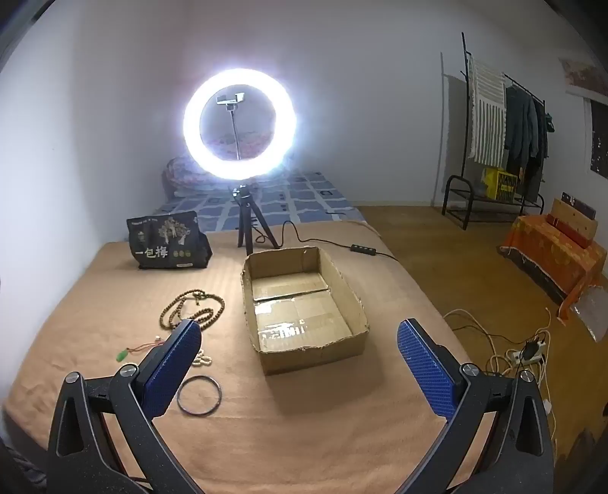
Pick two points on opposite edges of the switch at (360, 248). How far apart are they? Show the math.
Physical span: about 7.2 cm
Endpoints: (350, 247), (376, 252)
Span in the image = sqrt((376 - 350)^2 + (252 - 247)^2) = 26 px
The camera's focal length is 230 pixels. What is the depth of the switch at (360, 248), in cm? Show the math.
Distance = focal length * physical span / span in the image = 230 * 7.2 / 26 = 63.7 cm
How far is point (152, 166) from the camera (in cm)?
101.9
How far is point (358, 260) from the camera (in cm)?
57.7
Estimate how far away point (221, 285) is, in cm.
50.0
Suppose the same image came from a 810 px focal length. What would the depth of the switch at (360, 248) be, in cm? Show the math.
Distance = focal length * physical span / span in the image = 810 * 7.2 / 26 = 224.3 cm
